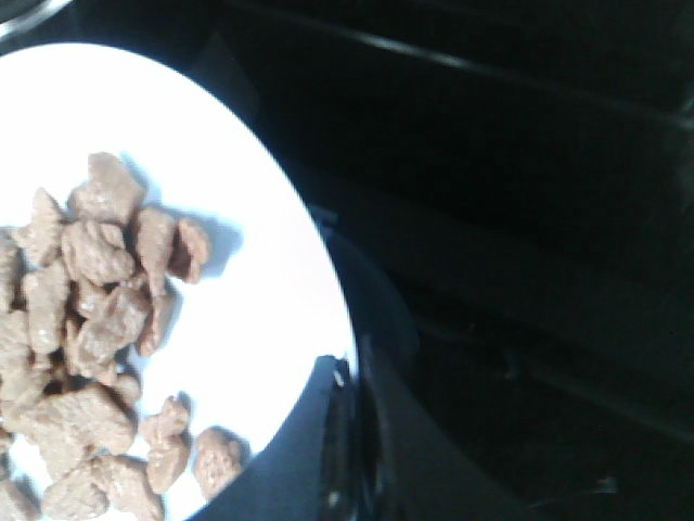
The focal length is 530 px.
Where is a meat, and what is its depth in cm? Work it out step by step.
Position in the image: (110, 198)
Edge pixels: (95, 220), (122, 164)
Size in the image = sqrt((122 - 95)^2 + (220 - 164)^2) = 62 px
True size ≈ 1.7 cm
Distance from the camera = focal length * true size / size in the image = 530 * 1.7 / 62 = 14.5 cm
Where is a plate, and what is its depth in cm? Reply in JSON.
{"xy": [266, 309], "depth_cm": 13.8}
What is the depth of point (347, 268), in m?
0.192
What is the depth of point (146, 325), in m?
0.149
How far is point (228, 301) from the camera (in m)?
0.144
